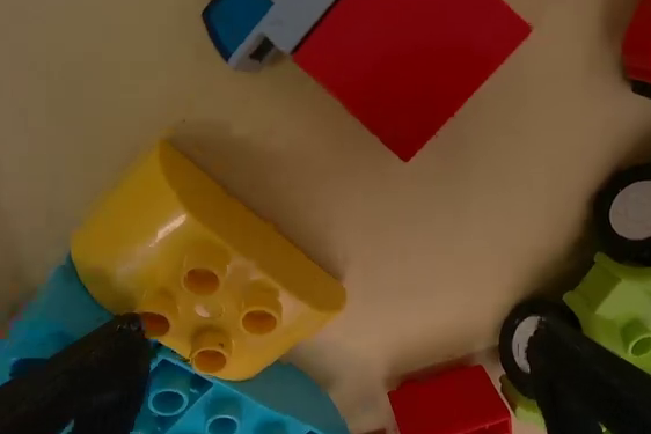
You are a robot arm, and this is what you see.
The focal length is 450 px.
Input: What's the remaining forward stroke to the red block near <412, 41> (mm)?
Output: 16 mm
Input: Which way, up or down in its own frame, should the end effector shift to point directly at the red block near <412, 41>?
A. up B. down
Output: A. up
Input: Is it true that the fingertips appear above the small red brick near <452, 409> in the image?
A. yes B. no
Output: A. yes
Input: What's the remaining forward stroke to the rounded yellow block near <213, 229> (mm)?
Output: 14 mm
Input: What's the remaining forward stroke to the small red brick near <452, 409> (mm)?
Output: 24 mm
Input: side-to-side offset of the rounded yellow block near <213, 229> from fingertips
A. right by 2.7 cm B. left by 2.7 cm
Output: B. left by 2.7 cm
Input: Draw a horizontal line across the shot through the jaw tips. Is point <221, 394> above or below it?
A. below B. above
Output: A. below
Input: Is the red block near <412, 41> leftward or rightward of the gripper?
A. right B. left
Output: A. right
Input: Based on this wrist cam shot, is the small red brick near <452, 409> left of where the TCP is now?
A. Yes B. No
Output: B. No
